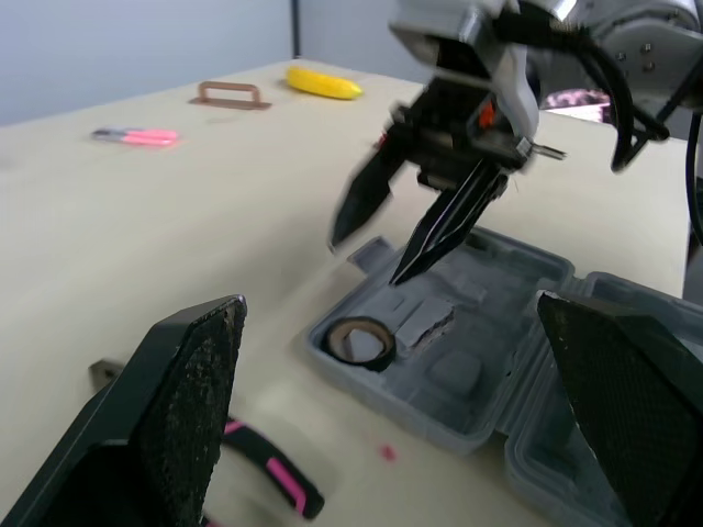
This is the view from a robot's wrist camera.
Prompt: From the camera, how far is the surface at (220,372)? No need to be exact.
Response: 9 cm

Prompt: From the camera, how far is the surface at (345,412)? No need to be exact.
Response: 23 cm

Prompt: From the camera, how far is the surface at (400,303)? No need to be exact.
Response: 30 cm

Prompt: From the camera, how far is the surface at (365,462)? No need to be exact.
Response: 21 cm

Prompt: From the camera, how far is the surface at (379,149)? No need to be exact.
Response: 23 cm

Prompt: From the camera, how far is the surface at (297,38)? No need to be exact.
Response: 105 cm

